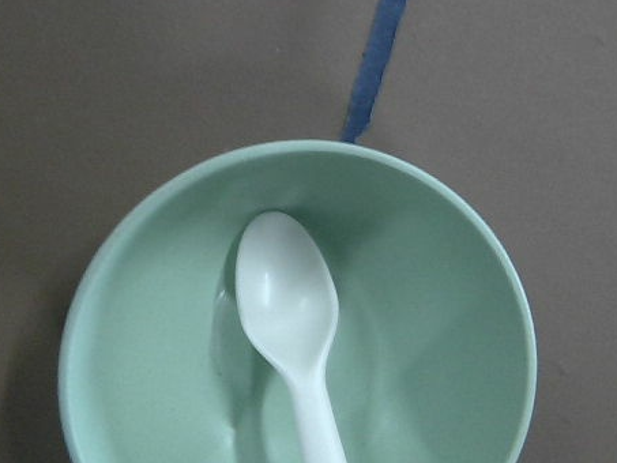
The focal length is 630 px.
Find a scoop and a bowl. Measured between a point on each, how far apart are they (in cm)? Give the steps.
Scoop: at (285, 292), depth: about 21.7 cm
Bowl: at (176, 418), depth: about 21.2 cm
Gap across the image: about 5.6 cm
Depth gap = 21.7 - 21.2 = 0.5 cm
Distance = sqrt(gap across the image^2 + depth gap^2) = sqrt(5.6^2 + 0.5^2) = 5.6 cm
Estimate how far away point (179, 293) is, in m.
0.211
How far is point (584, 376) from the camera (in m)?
0.250
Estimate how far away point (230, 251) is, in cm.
21.7
